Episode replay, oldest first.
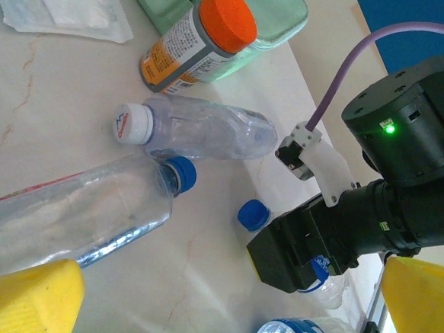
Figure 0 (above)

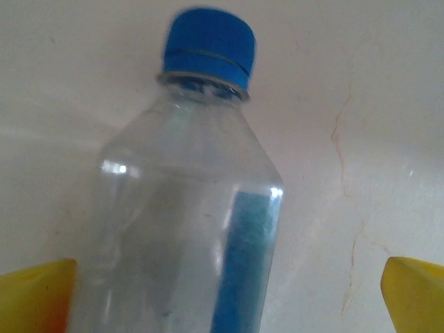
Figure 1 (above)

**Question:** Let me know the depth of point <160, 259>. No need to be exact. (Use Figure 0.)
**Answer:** approximately 0.25 meters

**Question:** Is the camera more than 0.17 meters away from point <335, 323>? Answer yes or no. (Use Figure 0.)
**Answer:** yes

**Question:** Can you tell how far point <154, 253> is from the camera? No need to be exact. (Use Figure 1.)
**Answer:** approximately 0.12 meters

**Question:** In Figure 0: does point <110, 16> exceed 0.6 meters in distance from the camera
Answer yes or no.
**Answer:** no

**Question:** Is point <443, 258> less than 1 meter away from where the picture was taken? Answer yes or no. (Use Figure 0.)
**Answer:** yes

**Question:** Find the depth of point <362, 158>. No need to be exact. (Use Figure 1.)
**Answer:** approximately 0.14 meters

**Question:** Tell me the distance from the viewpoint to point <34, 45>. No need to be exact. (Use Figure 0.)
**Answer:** approximately 0.23 meters

